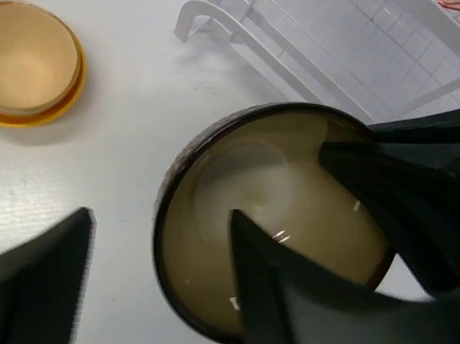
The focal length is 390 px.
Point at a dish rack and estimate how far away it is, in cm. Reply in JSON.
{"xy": [312, 3], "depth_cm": 52.0}
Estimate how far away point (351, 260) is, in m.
0.185
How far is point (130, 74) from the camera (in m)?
0.446
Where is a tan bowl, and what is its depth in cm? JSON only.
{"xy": [15, 62], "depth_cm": 39.7}
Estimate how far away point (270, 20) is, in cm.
49.7
